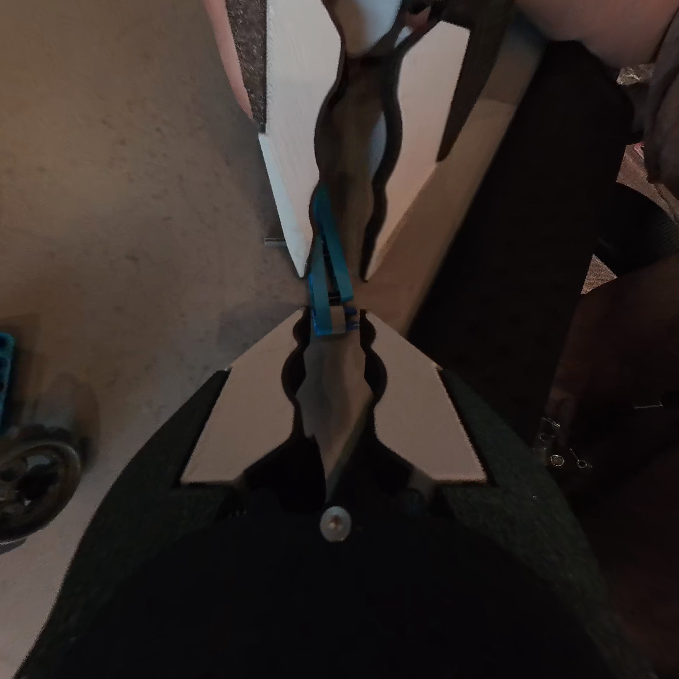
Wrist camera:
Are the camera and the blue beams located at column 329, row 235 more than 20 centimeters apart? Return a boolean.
False
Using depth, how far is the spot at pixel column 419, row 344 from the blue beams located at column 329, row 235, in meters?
0.080 meters.
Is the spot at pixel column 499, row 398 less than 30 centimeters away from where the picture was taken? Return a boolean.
True
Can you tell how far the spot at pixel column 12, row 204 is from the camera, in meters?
0.119 meters.
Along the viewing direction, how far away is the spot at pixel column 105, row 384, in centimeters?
12.3 centimeters.
